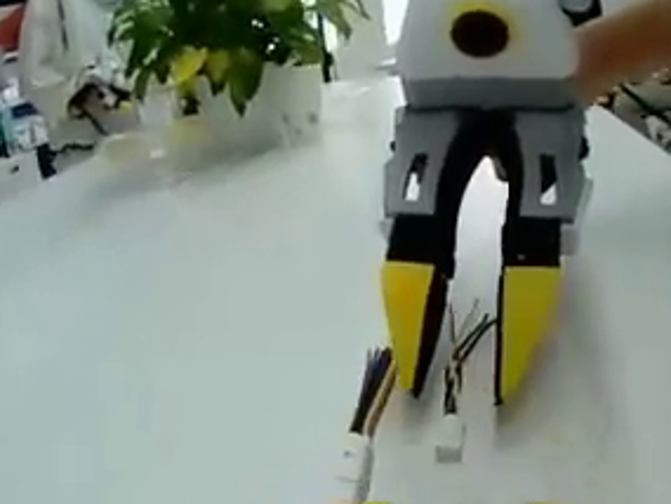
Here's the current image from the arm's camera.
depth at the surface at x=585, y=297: 23 centimetres
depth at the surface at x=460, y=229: 33 centimetres
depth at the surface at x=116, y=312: 31 centimetres
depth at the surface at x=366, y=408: 18 centimetres
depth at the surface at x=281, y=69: 66 centimetres
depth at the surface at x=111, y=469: 18 centimetres
